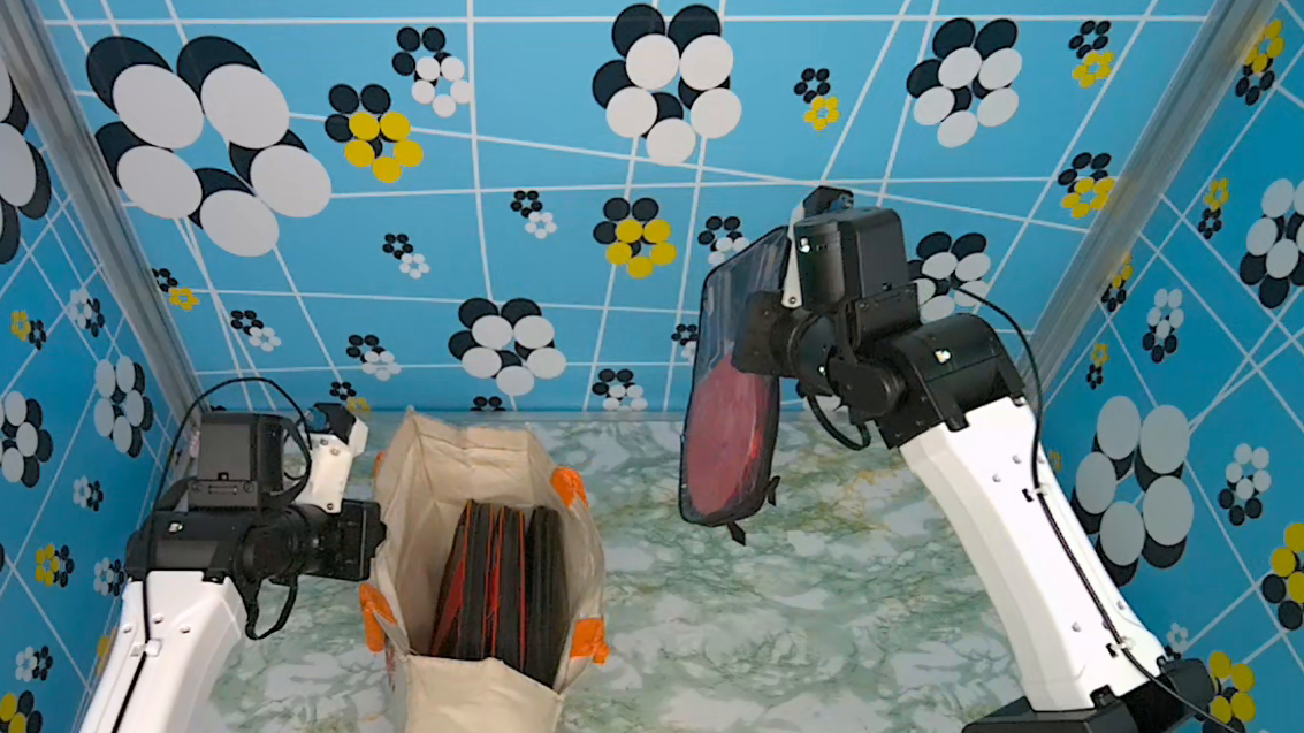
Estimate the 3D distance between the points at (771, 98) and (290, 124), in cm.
52.8
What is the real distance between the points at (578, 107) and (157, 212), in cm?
51.8
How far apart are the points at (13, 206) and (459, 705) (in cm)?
67.7
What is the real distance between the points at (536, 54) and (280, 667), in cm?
73.4
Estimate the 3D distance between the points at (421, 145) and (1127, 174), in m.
0.801
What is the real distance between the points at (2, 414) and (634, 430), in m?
0.764
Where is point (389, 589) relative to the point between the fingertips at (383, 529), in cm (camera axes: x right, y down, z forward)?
0.8, 5.5, -1.6
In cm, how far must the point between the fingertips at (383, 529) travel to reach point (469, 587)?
10.5
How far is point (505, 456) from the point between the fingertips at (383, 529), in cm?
15.7
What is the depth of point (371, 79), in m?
0.902
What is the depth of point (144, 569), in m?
0.528
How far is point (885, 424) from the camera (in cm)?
53.9
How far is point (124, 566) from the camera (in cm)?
52.9
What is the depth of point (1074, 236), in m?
1.032
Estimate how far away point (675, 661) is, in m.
0.986
